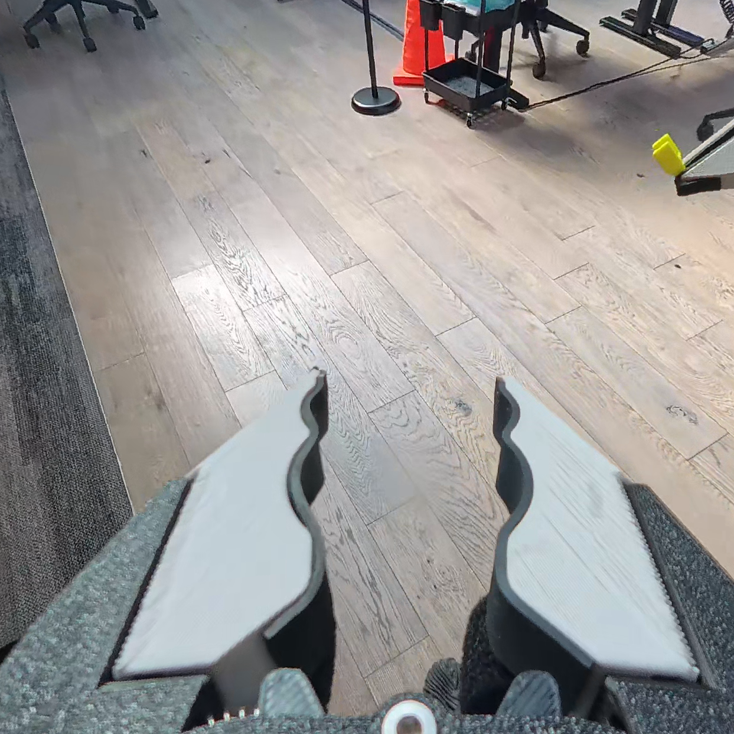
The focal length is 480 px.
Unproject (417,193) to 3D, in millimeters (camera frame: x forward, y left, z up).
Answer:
(2080, -233, 700)

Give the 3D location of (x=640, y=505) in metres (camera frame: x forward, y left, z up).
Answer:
(0.080, -0.051, -0.026)

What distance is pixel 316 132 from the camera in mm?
2480

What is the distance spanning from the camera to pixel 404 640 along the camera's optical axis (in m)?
0.98

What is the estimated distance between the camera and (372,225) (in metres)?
1.97

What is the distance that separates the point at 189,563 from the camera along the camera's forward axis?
76 millimetres

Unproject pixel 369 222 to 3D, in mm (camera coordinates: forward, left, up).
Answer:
(1978, -30, 546)

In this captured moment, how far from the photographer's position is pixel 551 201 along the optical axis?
1958 millimetres

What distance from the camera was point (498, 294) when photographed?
164.9 cm

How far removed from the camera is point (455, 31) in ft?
7.12

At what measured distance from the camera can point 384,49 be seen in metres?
3.05

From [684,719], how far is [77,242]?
237.5cm

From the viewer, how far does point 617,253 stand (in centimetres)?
171.7

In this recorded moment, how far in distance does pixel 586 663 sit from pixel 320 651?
40 mm
